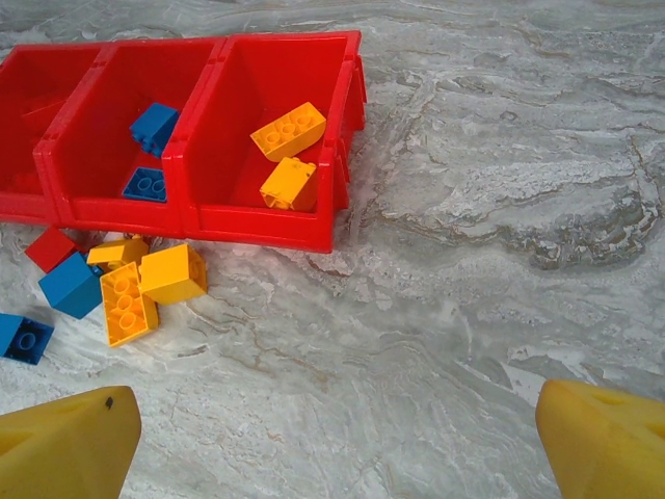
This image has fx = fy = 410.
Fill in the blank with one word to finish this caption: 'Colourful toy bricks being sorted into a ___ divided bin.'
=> Red
What is the distance between the grey marbled desk @ <468, 260> and the point at <67, 414>, measured point to point? I need it in m. Leave out the unit.
=> 0.274
In this picture, how far from the camera is the loose blue brick @ <71, 285>? I need it in m. Leave out the unit.
=> 0.316
Tell me which of the grey marbled desk @ <468, 260> and the point at <5, 208> is more distant from the lens.
=> point at <5, 208>
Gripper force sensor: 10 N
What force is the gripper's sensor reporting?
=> The gripper's force sensor reports 10 N.
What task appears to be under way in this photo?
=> Toy bricks are being sorted by colour into separate compartments.
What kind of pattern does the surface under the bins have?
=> Grey, marble-like veining
